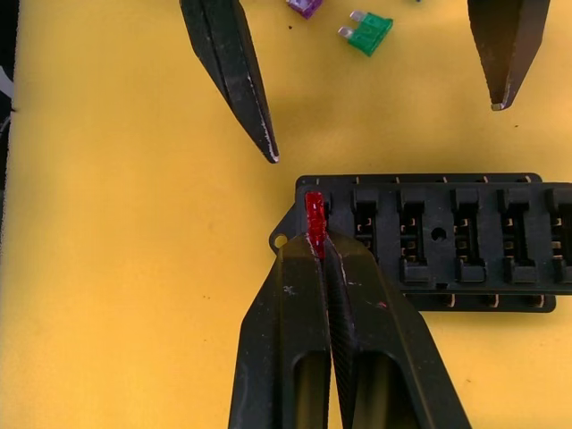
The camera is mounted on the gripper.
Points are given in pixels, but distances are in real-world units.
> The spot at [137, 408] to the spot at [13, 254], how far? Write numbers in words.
nine centimetres
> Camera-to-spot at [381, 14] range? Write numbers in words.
fifteen centimetres
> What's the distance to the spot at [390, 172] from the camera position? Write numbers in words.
thirteen centimetres
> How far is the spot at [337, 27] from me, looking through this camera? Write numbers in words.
fifteen centimetres
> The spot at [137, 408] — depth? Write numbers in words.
thirteen centimetres
